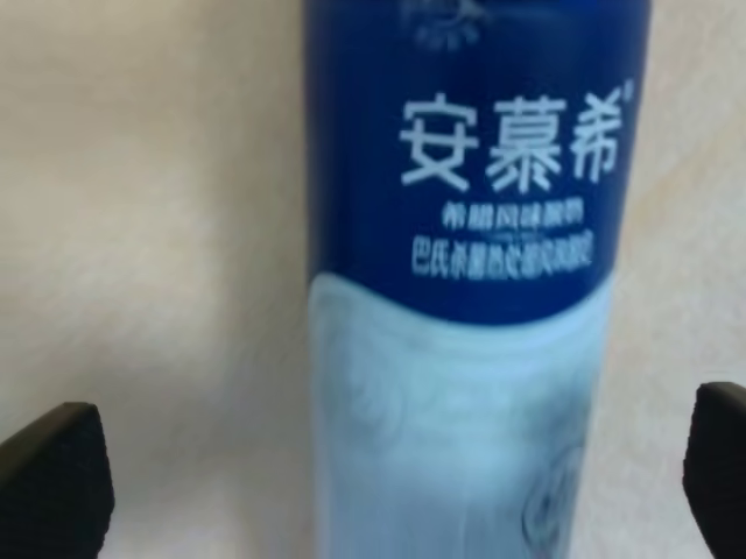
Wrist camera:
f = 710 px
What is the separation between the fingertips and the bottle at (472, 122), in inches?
Something like 2.4 inches.
